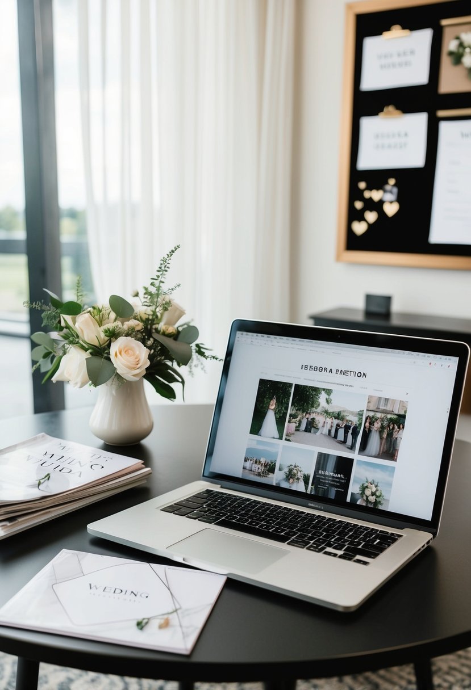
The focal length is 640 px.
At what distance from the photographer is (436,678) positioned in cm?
159

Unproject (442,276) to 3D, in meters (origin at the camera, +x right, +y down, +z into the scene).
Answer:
(0.89, -0.30, 2.77)

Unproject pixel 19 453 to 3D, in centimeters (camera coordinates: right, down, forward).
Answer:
(-36, 18, 107)

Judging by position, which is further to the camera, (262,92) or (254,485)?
(262,92)

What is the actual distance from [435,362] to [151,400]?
1.97m

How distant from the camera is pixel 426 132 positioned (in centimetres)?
270

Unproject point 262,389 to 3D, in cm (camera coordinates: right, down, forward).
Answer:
(4, 7, 105)

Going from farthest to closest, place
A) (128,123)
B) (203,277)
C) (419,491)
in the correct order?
1. (203,277)
2. (128,123)
3. (419,491)

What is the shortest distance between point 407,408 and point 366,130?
2.22m

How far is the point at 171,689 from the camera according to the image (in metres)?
1.55

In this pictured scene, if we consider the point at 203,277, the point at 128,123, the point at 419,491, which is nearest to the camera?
the point at 419,491

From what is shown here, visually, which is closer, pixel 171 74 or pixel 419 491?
pixel 419 491

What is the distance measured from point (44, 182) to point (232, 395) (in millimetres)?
1727

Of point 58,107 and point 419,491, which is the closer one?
point 419,491

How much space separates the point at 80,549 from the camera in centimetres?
84

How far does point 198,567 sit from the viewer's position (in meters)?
0.78

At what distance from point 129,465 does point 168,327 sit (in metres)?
0.30

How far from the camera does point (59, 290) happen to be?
256 centimetres

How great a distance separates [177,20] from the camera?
8.39 feet

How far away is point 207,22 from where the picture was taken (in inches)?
107

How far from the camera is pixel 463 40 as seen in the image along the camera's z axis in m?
2.56

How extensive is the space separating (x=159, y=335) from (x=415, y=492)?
560 mm

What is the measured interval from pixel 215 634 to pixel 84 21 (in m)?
2.21
